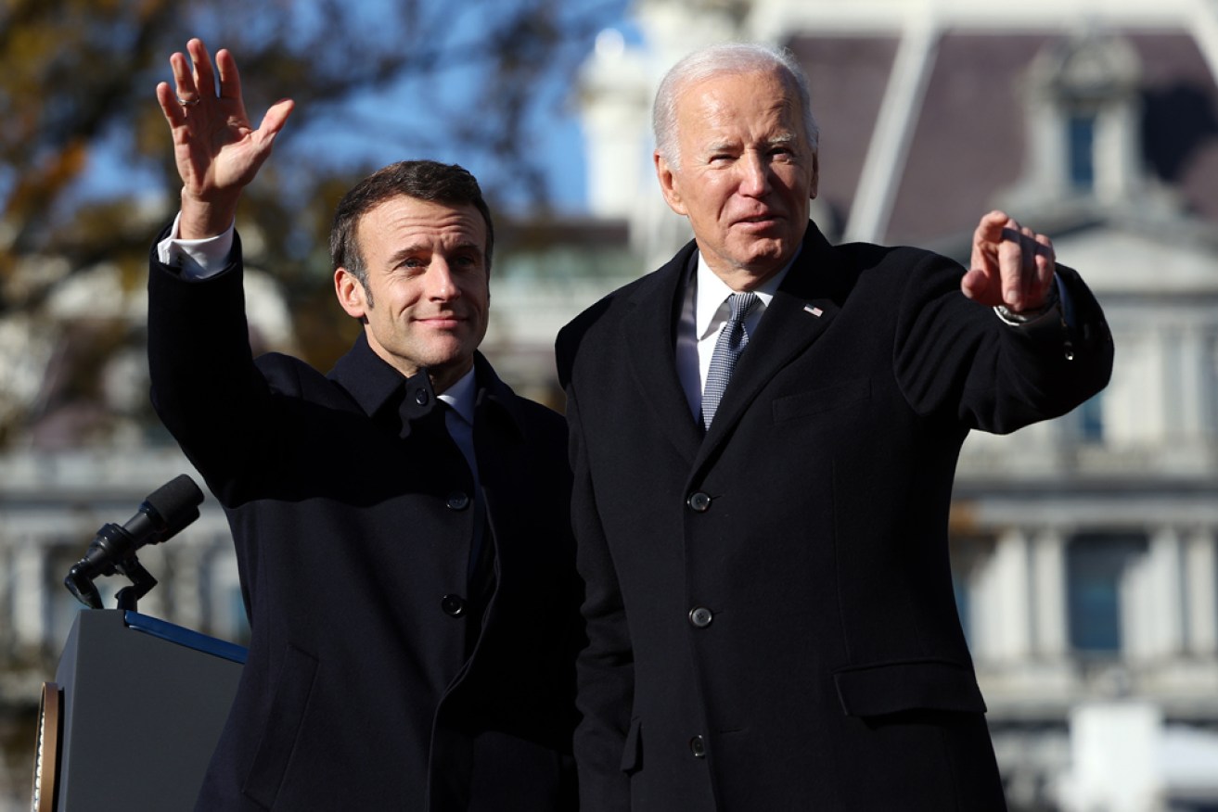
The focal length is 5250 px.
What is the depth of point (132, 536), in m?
9.72
